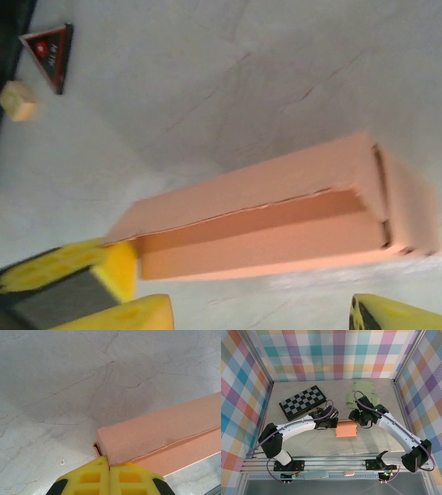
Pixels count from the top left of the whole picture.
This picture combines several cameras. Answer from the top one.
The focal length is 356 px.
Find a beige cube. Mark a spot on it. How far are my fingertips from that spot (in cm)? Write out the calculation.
Where the fingertips would meet: pixel (260, 312), depth ≈ 9.3 cm
Beige cube: pixel (18, 99), depth ≈ 36.1 cm
Ahead = object depth − fingertip depth = 36.1 − 9.3 = 26.8 cm
Right of the fingertips ≈ -24.4 cm
Down from the fingertips ≈ -11.8 cm
Straight-line distance = √(ahead² + right² + down²) = √(26.8² + (-24.4)² + (-11.8)²) = 38.1 cm
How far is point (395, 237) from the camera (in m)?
0.130
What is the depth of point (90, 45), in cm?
32.2
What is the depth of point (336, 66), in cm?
23.8
